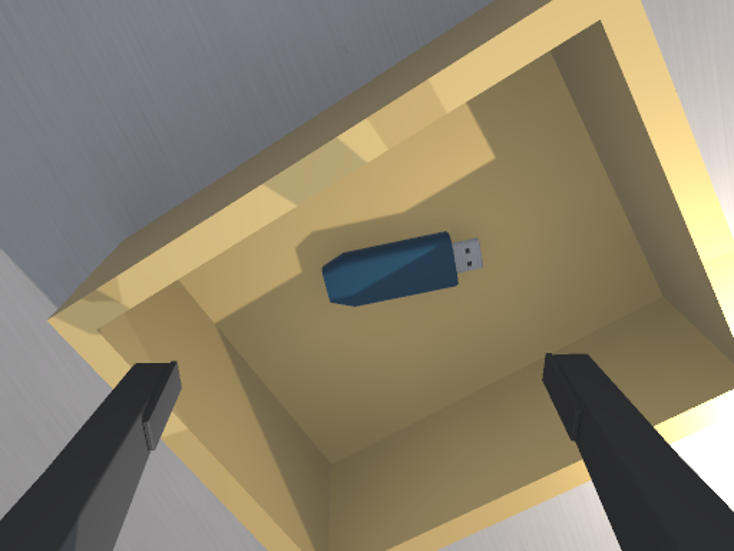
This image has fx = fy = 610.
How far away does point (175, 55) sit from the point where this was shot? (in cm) 13.9
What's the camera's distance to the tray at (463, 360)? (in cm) 17.2
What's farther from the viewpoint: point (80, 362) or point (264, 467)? point (80, 362)
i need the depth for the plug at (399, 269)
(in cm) 15.2
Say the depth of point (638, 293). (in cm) 16.4
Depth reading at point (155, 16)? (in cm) 13.6
